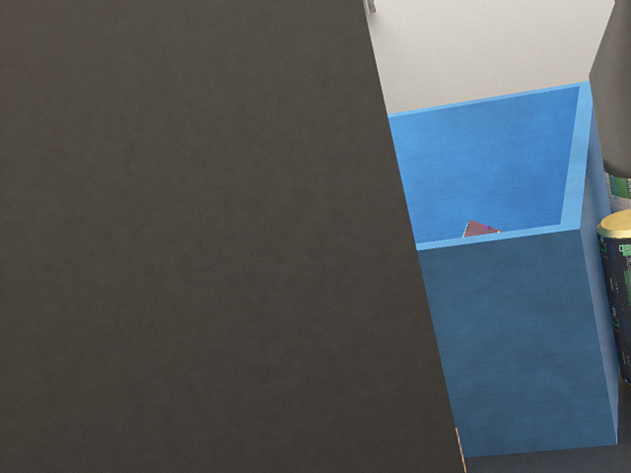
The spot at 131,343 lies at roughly 51.4 centimetres from the camera.
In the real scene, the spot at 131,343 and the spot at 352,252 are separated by 11.9 centimetres, point to point.
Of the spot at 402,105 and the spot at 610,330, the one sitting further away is the spot at 402,105.
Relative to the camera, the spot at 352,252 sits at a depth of 58.4 centimetres.
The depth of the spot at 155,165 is 51.2 centimetres.
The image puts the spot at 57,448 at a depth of 49.7 centimetres.
